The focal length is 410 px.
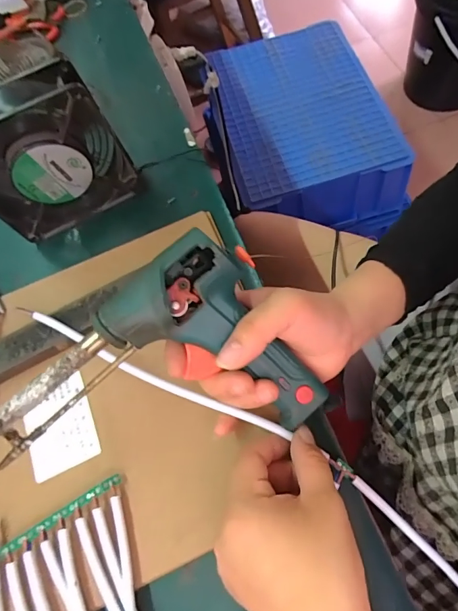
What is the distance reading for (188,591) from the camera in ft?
0.893

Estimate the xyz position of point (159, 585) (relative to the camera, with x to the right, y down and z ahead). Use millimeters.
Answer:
(-43, 184, 277)

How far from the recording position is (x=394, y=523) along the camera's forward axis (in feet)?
0.870

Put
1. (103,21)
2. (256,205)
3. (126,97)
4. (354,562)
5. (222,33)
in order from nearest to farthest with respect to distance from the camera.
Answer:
(354,562)
(126,97)
(103,21)
(256,205)
(222,33)

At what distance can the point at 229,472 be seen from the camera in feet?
0.976

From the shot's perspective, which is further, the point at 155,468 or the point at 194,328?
the point at 155,468

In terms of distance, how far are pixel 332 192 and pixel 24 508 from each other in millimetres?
710

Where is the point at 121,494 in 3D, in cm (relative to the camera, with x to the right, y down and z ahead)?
(-7.2, 13.1, 29.7)

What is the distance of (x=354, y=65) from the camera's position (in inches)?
35.59

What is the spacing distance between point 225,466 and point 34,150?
283mm

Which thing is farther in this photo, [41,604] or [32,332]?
[32,332]

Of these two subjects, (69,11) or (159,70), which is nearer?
(159,70)

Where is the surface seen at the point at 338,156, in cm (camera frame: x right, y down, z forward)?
(22.3, -29.8, 79.1)

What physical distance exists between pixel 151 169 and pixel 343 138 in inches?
21.12

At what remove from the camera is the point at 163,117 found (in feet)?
1.507

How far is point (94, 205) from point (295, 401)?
27.5cm

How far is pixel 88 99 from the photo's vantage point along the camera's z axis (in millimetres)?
323

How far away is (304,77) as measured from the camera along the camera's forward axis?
0.899 metres

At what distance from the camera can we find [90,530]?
11.44 inches

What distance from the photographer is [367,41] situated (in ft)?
5.635

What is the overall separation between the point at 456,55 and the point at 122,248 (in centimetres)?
144.0

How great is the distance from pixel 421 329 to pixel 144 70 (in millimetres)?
432

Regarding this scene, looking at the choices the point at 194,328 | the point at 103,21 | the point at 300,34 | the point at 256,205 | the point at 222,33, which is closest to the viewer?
the point at 194,328
